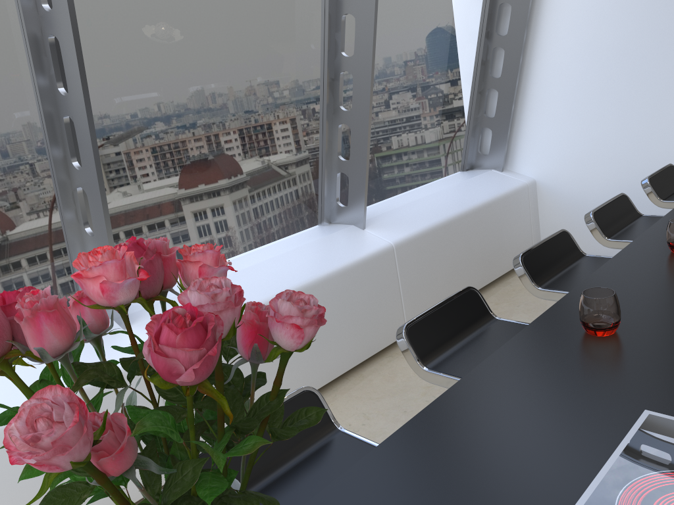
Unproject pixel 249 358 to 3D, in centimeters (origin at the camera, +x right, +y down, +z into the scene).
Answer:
(-9, 11, 61)

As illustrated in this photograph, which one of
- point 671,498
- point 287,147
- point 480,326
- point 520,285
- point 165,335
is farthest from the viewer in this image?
point 520,285

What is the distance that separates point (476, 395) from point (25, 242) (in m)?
2.01

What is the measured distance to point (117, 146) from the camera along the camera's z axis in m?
2.57

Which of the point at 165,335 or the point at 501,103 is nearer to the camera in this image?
the point at 165,335

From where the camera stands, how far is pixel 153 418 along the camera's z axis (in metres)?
0.48

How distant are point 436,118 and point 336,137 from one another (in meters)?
1.07

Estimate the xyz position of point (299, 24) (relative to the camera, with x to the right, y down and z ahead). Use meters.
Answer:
(-0.20, -1.19, 3.04)

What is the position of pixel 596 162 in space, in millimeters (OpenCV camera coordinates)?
(1806, -626, 4070)

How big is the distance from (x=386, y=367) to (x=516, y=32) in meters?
2.53

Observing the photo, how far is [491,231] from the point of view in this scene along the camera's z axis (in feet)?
13.4

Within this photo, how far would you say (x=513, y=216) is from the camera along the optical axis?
4.26m

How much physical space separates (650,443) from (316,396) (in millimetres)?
748

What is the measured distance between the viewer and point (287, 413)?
141cm

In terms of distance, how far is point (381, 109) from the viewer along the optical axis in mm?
3736

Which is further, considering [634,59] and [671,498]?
[634,59]

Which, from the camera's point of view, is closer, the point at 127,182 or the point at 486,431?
the point at 486,431

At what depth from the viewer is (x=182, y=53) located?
2.64m

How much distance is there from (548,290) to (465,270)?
1841 mm

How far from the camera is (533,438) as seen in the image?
3.65ft

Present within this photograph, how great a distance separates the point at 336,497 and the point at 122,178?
6.63 feet

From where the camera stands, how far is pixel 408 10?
359 cm

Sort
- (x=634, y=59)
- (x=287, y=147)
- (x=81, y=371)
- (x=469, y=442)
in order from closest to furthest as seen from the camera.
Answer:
(x=81, y=371) → (x=469, y=442) → (x=287, y=147) → (x=634, y=59)
